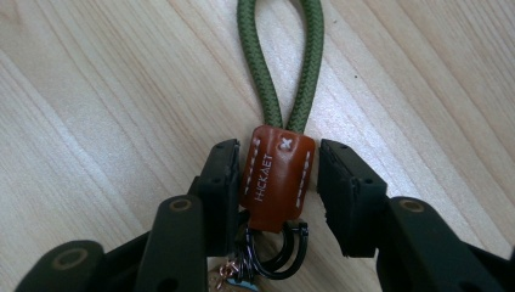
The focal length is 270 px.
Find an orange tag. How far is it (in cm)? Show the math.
Location: (281, 150)
Edges: (263, 230), (286, 130)
Span in the image = √((286 - 263)² + (230 - 130)²) = 103 px
Physical span ≈ 3.8 cm
Depth = focal length · physical span / span in the image = 270 · 3.8 / 103 = 10.0 cm
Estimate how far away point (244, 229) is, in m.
0.103
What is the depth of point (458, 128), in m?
0.108
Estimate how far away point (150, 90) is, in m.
0.109
